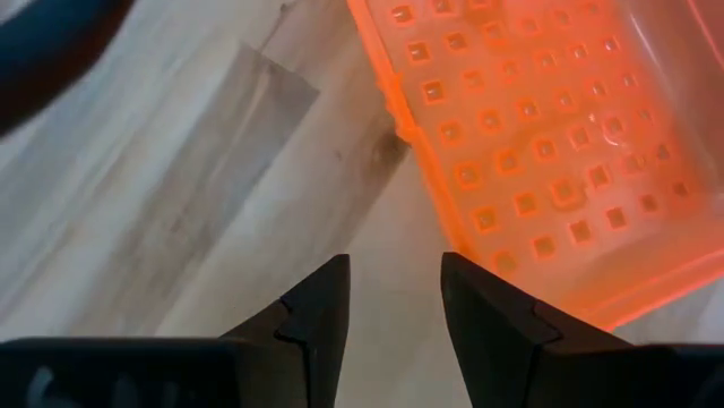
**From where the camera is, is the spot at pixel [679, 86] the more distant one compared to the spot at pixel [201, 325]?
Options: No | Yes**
Yes

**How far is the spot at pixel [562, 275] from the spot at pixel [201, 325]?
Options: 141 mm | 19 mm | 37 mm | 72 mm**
141 mm

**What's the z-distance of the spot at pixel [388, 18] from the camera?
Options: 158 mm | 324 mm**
158 mm

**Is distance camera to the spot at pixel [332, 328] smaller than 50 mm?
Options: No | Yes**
No

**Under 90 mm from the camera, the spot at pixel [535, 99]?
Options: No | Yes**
No

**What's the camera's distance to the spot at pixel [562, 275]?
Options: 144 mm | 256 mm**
144 mm

